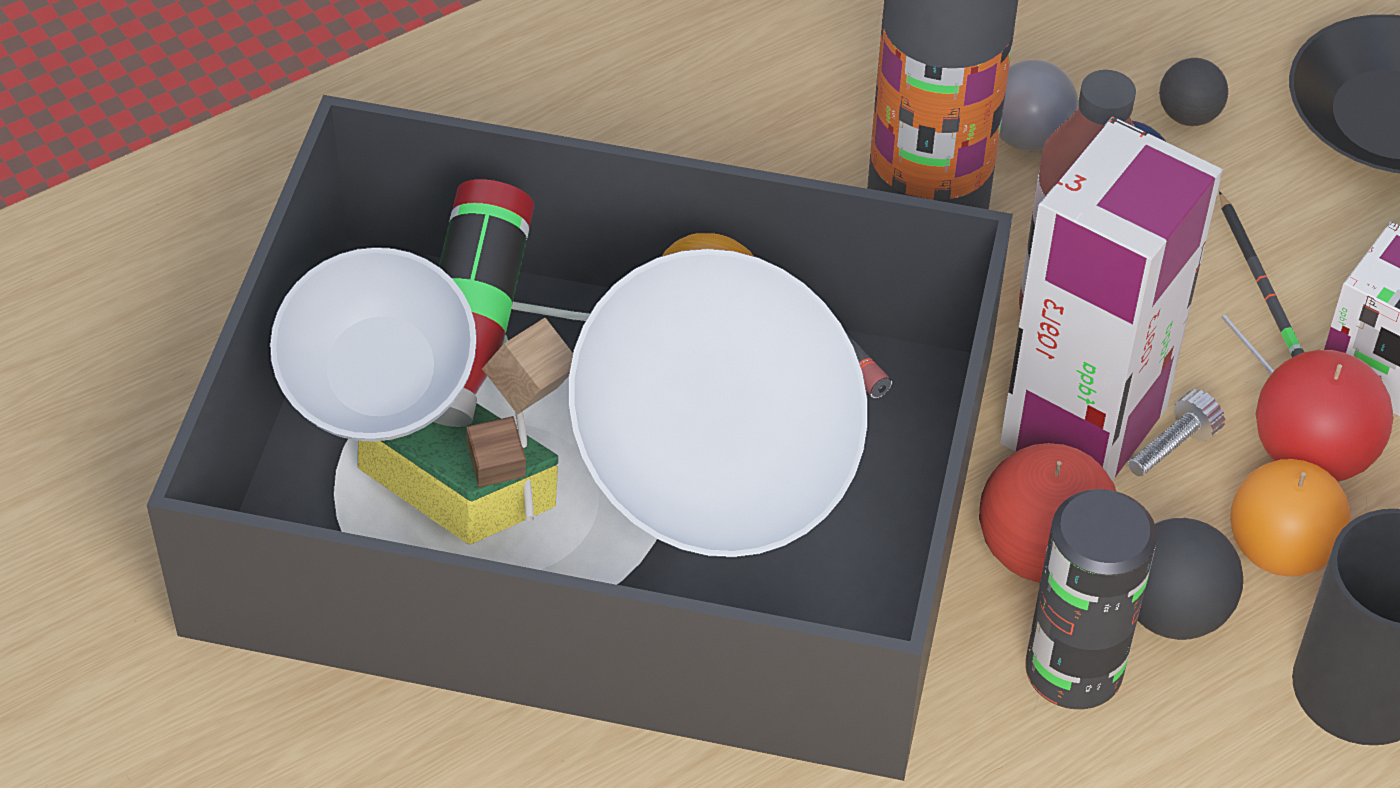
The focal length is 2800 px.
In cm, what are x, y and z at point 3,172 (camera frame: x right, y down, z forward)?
(-65.7, -20.9, 263.6)

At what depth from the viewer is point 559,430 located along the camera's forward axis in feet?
5.240

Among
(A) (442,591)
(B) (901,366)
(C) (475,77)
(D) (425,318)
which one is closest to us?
(A) (442,591)

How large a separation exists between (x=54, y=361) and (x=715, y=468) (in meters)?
0.408

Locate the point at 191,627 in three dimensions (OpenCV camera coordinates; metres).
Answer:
(-0.274, 0.126, 1.506)

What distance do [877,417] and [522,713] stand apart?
0.281 metres

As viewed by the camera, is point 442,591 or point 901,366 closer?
point 442,591

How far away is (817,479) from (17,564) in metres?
0.444

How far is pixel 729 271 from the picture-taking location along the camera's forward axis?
59.66 inches

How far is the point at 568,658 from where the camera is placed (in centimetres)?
144.6

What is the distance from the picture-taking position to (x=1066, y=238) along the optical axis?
1452 millimetres

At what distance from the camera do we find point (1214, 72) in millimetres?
1739

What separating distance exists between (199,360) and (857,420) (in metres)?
0.399

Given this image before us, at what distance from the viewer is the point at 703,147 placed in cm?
174.9

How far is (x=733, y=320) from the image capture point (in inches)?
60.25

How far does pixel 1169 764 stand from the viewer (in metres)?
1.475

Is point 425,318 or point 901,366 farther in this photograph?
point 901,366

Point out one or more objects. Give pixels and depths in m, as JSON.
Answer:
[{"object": "pencil", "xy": [1260, 277], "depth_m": 1.678}, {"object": "ball", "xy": [1035, 103], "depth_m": 1.708}]
